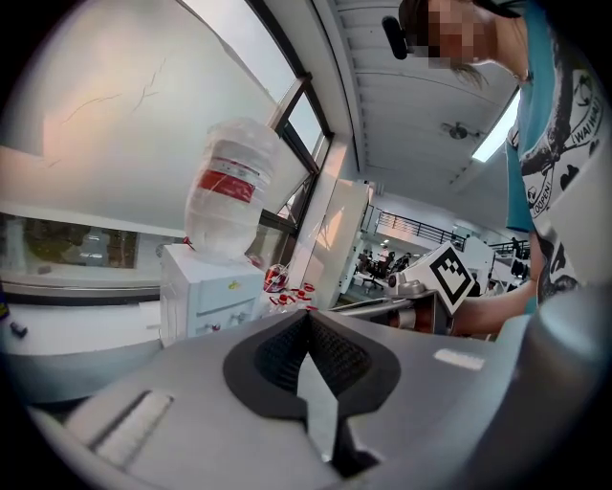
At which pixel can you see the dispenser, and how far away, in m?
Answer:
206,288, 0.3 metres
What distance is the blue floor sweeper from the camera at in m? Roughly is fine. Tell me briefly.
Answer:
No blue floor sweeper in view, so I can't say.
